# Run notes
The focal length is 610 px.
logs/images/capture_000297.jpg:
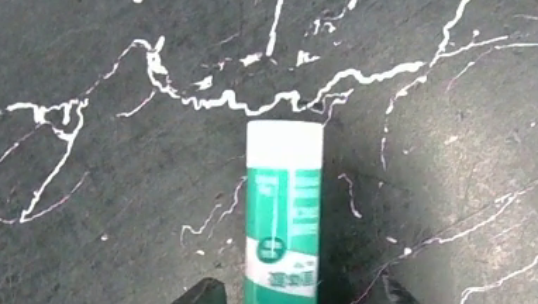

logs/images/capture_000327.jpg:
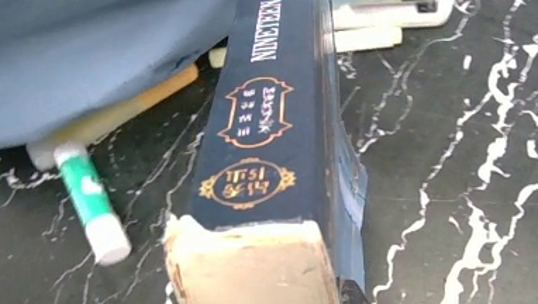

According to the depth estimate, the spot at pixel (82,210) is three hundred seventy millimetres from the camera.
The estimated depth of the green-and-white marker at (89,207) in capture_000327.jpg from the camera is three hundred sixty-eight millimetres.
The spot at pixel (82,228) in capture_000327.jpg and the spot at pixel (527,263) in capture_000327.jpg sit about two hundred sixty-four millimetres from each other.
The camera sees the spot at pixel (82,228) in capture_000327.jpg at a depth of three hundred eighty-six millimetres.
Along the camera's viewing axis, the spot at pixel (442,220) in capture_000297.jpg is one hundred sixty-four millimetres out.
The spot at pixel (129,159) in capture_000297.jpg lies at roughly one hundred eighty-four millimetres from the camera.
